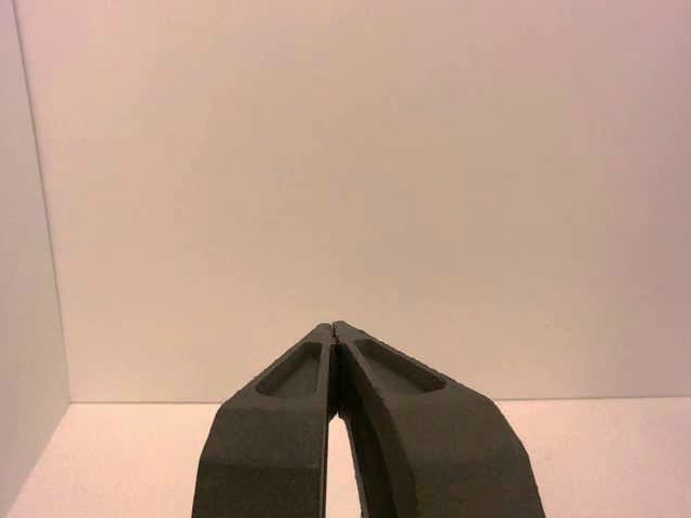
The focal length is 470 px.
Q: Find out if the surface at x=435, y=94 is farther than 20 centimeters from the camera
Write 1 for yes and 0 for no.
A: 1
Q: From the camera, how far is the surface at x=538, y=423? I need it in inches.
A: Approx. 27.4 inches.
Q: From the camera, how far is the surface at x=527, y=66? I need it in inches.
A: Approx. 21.6 inches.
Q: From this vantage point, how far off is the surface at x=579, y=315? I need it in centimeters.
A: Approx. 68.7 centimeters.
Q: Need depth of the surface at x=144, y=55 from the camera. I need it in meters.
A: Approx. 0.488 meters.
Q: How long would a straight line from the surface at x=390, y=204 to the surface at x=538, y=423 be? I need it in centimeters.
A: Approx. 39.3 centimeters.
